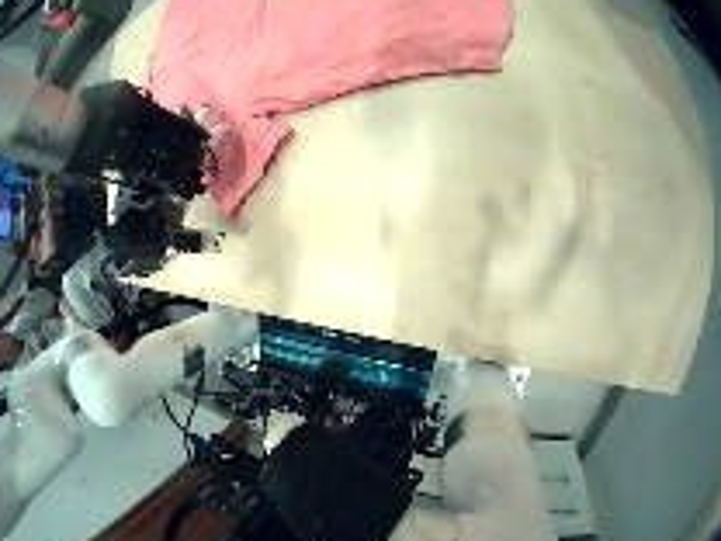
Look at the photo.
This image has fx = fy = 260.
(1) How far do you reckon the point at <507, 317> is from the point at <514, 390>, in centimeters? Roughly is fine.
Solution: I get 9 cm.
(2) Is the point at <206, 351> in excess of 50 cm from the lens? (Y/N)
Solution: N
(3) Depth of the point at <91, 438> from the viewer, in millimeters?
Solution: Around 900 mm.
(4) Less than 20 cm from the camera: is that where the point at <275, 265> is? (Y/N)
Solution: N
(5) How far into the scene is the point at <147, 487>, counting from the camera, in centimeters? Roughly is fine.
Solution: Around 82 cm.
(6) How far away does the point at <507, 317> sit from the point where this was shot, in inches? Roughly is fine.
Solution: 12 in from the camera.
